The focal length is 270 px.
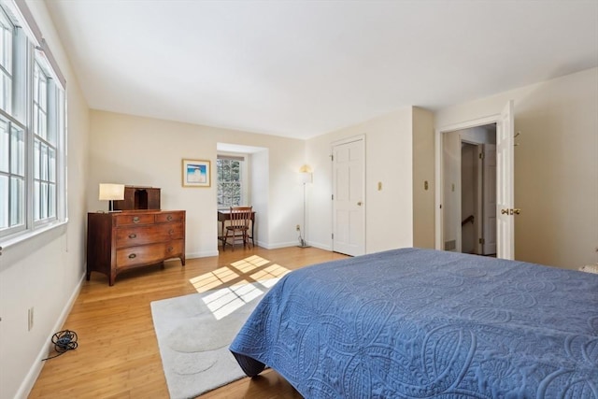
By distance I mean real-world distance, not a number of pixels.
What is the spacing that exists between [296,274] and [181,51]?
7.20 feet

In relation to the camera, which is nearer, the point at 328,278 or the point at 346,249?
the point at 328,278

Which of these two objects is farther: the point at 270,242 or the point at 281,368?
the point at 270,242

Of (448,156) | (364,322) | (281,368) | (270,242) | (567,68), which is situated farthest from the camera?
(270,242)

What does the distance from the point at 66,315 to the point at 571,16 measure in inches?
185

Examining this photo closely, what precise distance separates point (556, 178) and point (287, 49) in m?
3.22

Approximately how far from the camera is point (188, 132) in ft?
15.4

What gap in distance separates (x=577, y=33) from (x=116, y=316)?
4554 mm

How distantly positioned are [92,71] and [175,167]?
75.9 inches

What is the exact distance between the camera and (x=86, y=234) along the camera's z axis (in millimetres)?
3566

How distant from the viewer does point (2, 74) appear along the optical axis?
4.64 ft

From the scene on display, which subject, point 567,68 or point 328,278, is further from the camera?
point 567,68

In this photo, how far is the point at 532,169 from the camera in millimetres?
3197

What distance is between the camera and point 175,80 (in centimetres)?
298

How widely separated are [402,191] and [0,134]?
3.99 meters

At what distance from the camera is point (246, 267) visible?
4.06m

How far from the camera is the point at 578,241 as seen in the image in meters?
2.84

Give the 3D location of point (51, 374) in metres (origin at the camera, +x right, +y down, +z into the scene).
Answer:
(-1.50, 1.06, 1.64)

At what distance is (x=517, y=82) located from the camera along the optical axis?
3092 mm

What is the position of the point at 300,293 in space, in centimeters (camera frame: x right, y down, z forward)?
(1, 46, 130)

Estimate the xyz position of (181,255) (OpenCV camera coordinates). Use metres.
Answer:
(-1.77, 0.85, 4.08)

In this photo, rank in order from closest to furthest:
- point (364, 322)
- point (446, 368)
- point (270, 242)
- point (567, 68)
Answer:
point (446, 368) → point (364, 322) → point (567, 68) → point (270, 242)

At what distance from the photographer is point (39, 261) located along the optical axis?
67.8 inches
